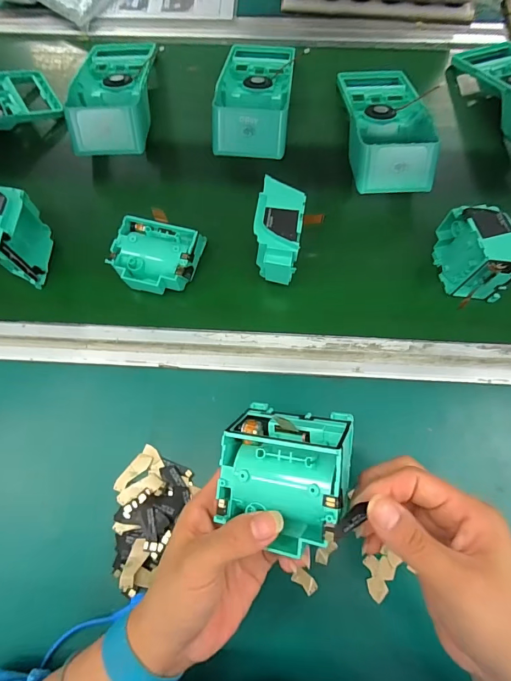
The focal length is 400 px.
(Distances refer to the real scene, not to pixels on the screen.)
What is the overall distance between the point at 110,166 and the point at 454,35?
1.562 feet

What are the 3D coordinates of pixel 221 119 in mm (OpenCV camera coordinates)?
(-35, -231, 413)

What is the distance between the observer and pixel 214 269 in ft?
1.33

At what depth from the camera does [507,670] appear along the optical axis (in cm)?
18.8

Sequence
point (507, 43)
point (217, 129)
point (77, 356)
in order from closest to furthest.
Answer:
1. point (77, 356)
2. point (217, 129)
3. point (507, 43)

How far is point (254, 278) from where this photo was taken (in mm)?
407

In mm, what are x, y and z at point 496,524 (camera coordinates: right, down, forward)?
(128, 97, 209)

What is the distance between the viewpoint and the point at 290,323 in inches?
16.20

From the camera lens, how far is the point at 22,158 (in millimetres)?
476

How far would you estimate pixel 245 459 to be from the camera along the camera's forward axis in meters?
0.24

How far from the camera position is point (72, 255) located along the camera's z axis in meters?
0.42

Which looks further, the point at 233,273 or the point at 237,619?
the point at 233,273

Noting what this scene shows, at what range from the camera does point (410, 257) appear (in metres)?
0.41

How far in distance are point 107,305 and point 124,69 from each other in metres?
0.29

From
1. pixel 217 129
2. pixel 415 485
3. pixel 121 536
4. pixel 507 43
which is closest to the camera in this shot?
pixel 415 485

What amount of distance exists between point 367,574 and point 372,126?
1.468 feet

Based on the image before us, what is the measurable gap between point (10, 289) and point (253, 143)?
1.001ft

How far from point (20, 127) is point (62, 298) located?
238 mm

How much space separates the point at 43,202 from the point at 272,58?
0.33 metres

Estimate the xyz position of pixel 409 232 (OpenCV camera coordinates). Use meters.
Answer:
(0.165, -0.116, 0.423)

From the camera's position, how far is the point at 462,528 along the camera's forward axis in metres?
0.21

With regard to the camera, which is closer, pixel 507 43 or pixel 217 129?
pixel 217 129
